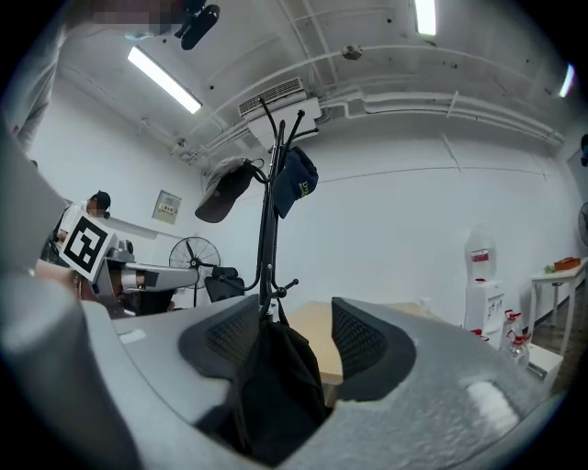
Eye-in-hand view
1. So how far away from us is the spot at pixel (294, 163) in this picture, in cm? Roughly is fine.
Approximately 40 cm.
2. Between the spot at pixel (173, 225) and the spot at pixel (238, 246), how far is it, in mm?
They're about 1472 mm apart.
